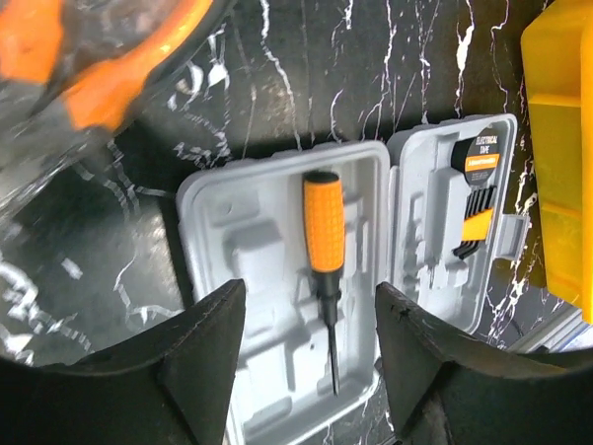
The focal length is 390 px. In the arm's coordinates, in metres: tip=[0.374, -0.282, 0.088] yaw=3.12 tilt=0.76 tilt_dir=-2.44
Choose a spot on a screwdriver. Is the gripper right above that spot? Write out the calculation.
Screwdriver: pixel (324, 209)
Going straight down, the gripper lands at: (239, 240)
Offset right in the picture: about 0.046 m
Offset up in the picture: about 0.011 m
Picture right, in the arm's axes = (cos(yaw), sin(yaw)) = (cos(3.12), sin(3.12)) = (-1.000, 0.022)
Picture up, in the arm's axes = (-sin(yaw), cos(yaw)) = (-0.022, -1.000)
Move = offset right * picture right + offset up * picture up = 0.046 * (-1.000, 0.022) + 0.011 * (-0.022, -1.000) = (-0.046, -0.010) m
Goal = tip + move = (0.374, -0.282) + (-0.046, -0.010) = (0.328, -0.292) m
Distance to move = sqrt((-0.046)^2 + (-0.010)^2) = 0.047 m
Lined up (within 0.02 m)? 0.047 >= 0.02, so no
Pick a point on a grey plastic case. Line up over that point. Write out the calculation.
Grey plastic case: pixel (240, 211)
Going straight down, the gripper lands at: (239, 240)
Offset right in the picture: about 0.005 m
Offset up in the picture: about 0.012 m
Picture right, in the arm's axes = (cos(yaw), sin(yaw)) = (cos(3.12), sin(3.12)) = (-1.000, 0.022)
Picture up, in the arm's axes = (-sin(yaw), cos(yaw)) = (-0.022, -1.000)
Move = offset right * picture right + offset up * picture up = 0.005 * (-1.000, 0.022) + 0.012 * (-0.022, -1.000) = (-0.005, -0.012) m
Goal = tip + move = (0.374, -0.282) + (-0.005, -0.012) = (0.369, -0.294) m
Distance to move = sqrt((-0.005)^2 + (-0.012)^2) = 0.013 m
Already lined up (within 0.02 m)? 0.013 < 0.02, so yes
